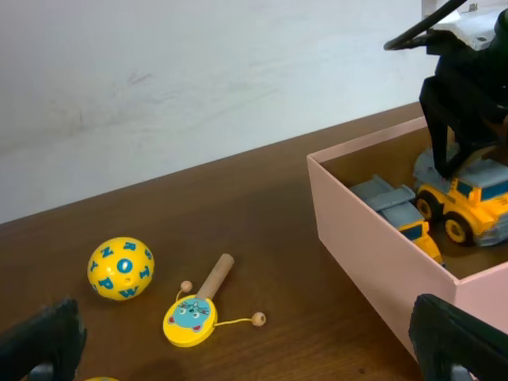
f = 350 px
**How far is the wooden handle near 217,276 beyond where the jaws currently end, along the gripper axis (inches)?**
8.0 in

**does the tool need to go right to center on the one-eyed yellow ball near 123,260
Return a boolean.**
false

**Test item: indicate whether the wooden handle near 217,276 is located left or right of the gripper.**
left

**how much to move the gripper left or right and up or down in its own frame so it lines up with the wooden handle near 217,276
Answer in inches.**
left 1.3 in, down 6.1 in

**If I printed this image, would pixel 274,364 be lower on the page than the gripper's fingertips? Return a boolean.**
true

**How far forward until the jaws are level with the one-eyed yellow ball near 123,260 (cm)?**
19.8 cm

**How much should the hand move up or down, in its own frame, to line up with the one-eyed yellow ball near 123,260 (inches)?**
down 5.2 in

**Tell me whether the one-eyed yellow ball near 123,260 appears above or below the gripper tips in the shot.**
above

